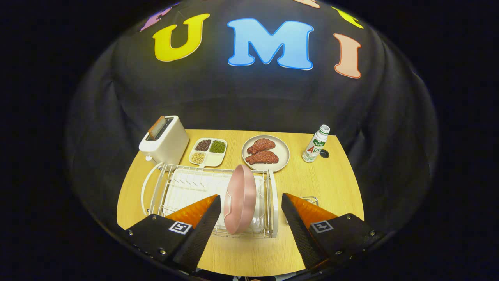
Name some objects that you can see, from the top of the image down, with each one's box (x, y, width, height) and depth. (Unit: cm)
- white toaster: [139, 116, 50, 49], 44.2 cm
- bread slice: [148, 116, 18, 24], 38.6 cm
- white green bottle: [302, 125, 28, 38], 41.6 cm
- white divided plate: [242, 135, 48, 37], 55.6 cm
- white divided plate: [189, 138, 38, 30], 50.2 cm
- cooked steak: [247, 138, 29, 16], 56.4 cm
- cooked steak: [246, 150, 33, 15], 51.3 cm
- metal dish rack: [141, 163, 137, 75], 40.0 cm

